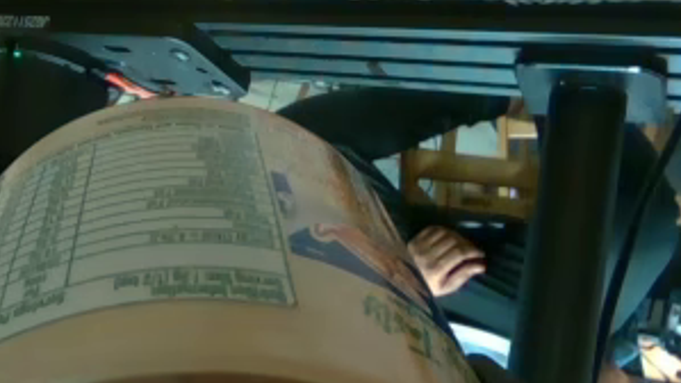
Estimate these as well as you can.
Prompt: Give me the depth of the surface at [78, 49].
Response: 339 mm

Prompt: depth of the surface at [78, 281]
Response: 72 mm

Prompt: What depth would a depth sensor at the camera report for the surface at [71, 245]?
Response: 77 mm

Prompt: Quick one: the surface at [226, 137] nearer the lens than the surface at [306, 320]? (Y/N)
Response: N

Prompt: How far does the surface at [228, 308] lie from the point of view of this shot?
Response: 70 mm

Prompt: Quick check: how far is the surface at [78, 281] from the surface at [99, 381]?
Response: 14 mm

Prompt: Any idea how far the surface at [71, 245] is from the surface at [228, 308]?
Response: 20 mm

